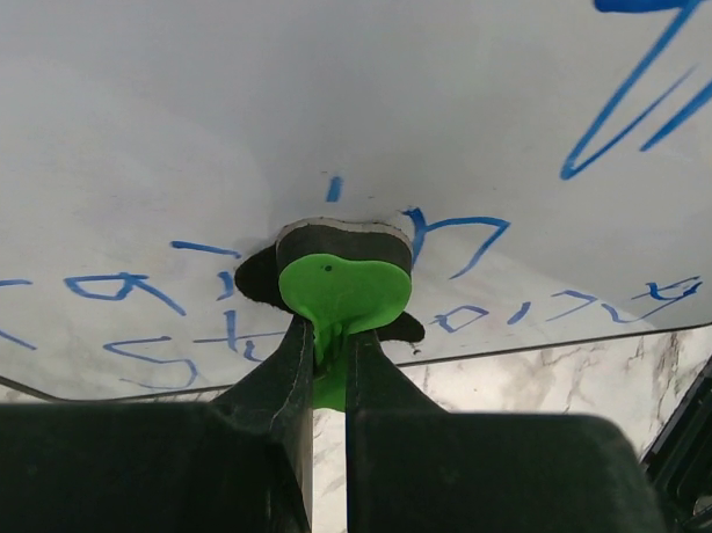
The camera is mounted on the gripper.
Tell me how far into the scene the point at <128, 66> sits, measured from the camera. Use millimetres. Number only. 82
Report the depth value at the point at <216, 271>. Use millimetres. Number only. 150
Find the distance between the point at <375, 100> and the camera. Use millimetres. Number only. 95
Distance from the point at <238, 402> to the point at <375, 100>? Use millimetres. Number only. 66
Which of the point at <251, 265> or the point at <238, 402> is the shorter distance from the camera? point at <238, 402>
